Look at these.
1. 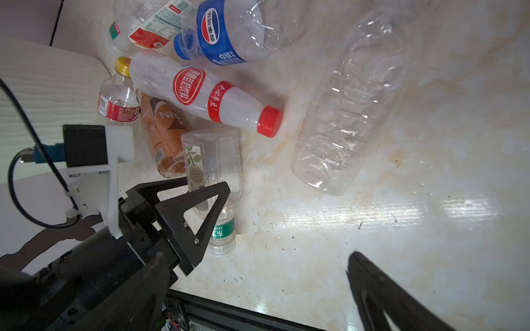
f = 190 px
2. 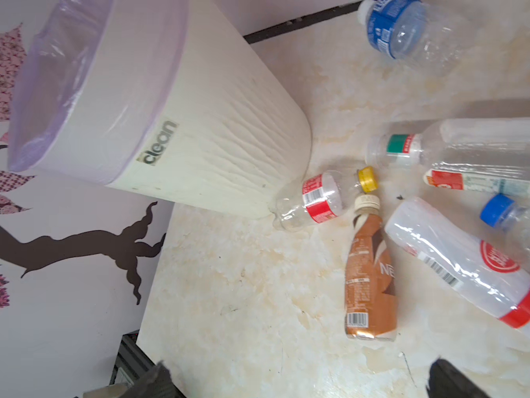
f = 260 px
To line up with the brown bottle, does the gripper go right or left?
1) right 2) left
1
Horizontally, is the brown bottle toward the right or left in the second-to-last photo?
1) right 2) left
2
